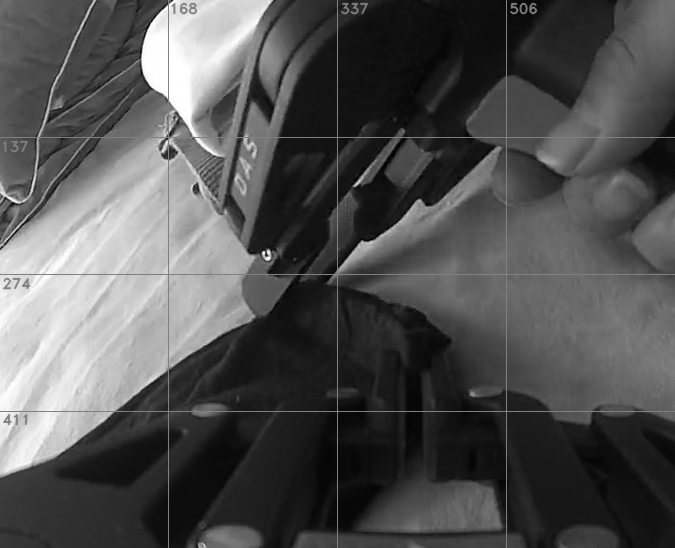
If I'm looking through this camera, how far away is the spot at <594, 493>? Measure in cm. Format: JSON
{"value_cm": 6.8}

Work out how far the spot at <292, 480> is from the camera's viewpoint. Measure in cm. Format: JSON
{"value_cm": 7.4}

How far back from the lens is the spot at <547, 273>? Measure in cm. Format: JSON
{"value_cm": 16.4}

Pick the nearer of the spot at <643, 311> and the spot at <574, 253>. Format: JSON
{"value": "spot at <643, 311>"}

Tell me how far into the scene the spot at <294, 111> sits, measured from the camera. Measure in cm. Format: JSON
{"value_cm": 11.6}

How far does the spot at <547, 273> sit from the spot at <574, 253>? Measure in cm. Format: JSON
{"value_cm": 1.0}

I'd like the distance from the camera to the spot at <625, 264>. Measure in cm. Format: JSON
{"value_cm": 14.8}

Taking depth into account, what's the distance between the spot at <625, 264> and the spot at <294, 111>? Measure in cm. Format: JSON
{"value_cm": 9.5}

